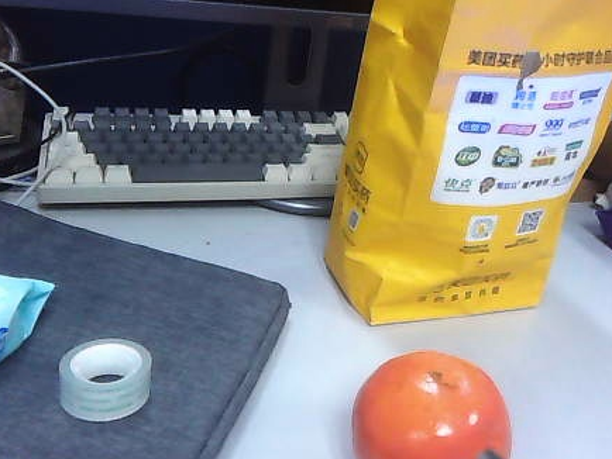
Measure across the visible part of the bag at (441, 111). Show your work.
Actual size: about 16.4 cm
Opposite edges: (357, 91), (596, 148)
Apparent size = sqrt((596 - 357)^2 + (148 - 91)^2) = 246 px
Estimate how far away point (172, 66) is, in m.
0.679
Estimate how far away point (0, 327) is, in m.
0.339
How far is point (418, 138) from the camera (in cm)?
39.2
